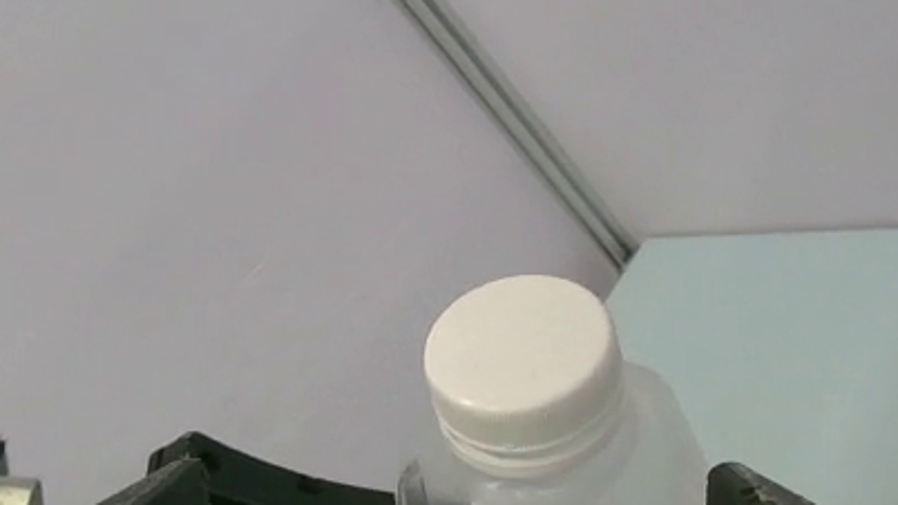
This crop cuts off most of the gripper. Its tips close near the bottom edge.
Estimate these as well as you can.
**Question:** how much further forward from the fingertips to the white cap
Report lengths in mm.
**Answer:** Approximately 35 mm

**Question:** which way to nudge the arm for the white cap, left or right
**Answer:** Right

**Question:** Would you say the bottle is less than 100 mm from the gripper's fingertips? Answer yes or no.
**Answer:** Yes

